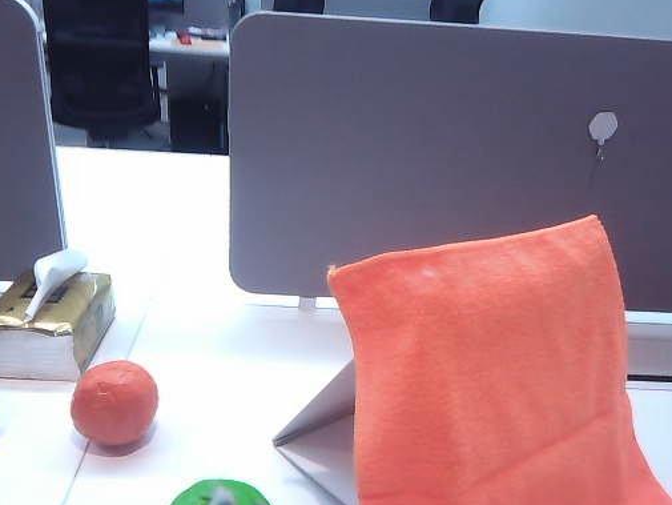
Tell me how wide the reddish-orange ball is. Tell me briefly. About 0.068 metres.
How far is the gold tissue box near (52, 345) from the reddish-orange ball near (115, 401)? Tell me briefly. About 0.138 metres apart.
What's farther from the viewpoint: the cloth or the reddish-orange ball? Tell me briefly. That's the reddish-orange ball.
